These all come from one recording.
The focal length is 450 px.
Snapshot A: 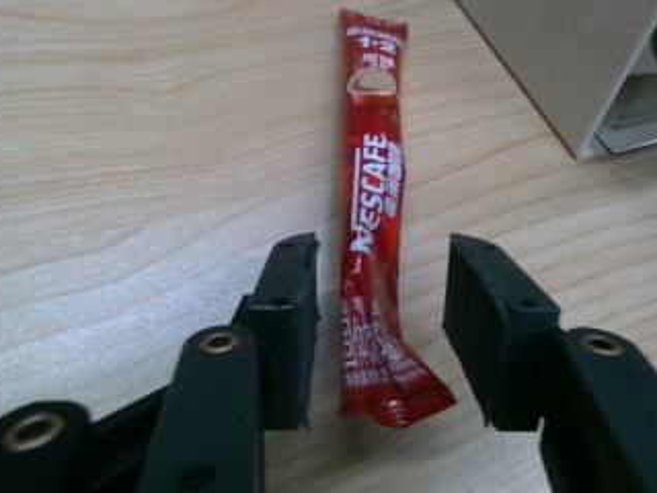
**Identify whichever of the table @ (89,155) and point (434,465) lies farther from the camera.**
the table @ (89,155)

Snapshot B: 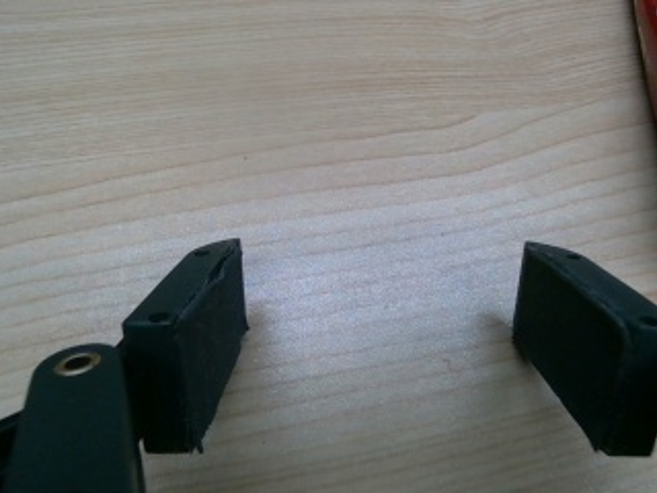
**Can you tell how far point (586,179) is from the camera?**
about 12.9cm

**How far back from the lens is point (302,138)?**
about 13.8cm

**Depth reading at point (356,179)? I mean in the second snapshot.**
about 13.0cm

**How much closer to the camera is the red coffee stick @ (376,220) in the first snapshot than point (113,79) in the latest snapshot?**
4.4cm

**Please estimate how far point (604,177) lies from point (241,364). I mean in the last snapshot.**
about 11.6cm

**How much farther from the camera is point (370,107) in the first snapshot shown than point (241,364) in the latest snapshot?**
2.6cm

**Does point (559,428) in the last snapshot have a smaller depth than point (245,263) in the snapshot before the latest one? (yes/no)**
yes

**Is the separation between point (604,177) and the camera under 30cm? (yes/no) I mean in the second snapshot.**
yes

